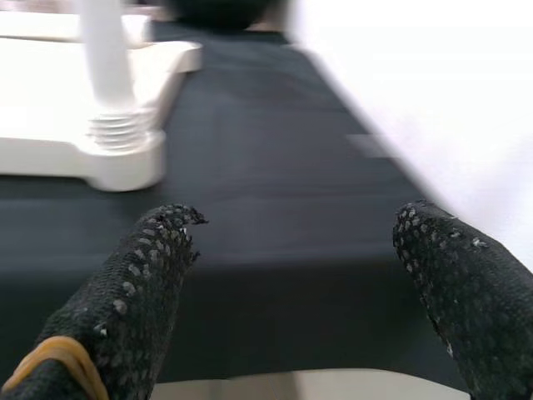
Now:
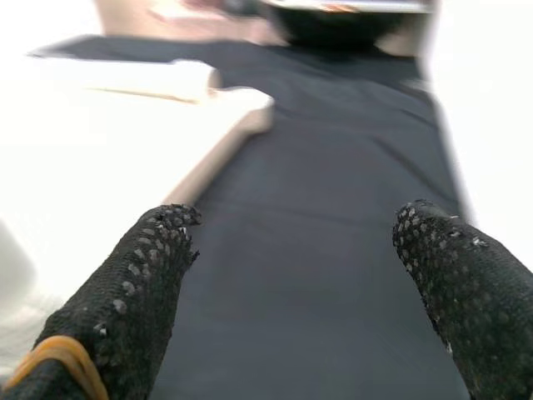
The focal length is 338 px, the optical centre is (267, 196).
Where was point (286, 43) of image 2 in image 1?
[175, 20]
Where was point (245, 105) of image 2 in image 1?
[181, 47]
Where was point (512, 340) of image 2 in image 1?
on the gripper
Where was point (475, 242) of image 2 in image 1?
on the gripper
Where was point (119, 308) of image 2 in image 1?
on the gripper
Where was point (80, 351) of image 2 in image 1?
on the gripper
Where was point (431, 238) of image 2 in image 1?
on the gripper
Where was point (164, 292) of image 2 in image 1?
on the gripper
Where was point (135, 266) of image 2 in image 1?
on the gripper
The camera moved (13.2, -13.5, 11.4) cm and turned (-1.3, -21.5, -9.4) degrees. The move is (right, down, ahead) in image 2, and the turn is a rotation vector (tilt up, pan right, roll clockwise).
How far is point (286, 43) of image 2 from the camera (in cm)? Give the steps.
Same point in image 1: (175, 20)
Lens distortion: small
Without the rotation = (175, 20) rotated by (1.3, 21.5, 9.4) degrees = (334, 10)
Disparity in x = 334 - 286 = 48 px
Pixels from centre = 334 - 267 = 67 px
Depth = (focal length × move right - pixels from centre × move ahead) / disparity = (338 × 13.2 - 67 × 11.4) / 48 = (4461.6 - 763.8) / 48 = 3697.8 / 48 = 77.0 cm
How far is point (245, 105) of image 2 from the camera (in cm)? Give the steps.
Same point in image 1: (181, 47)
Lens distortion: small
Without the rotation = (181, 47) rotated by (1.3, 21.5, 9.4) degrees = (335, 38)
Disparity in x = 335 - 245 = 90 px
Pixels from centre = 335 - 267 = 68 px
Depth = (focal length × move right - pixels from centre × move ahead) / disparity = (338 × 13.2 - 68 × 11.4) / 90 = (4461.6 - 775.2) / 90 = 3686.4 / 90 = 41.0 cm
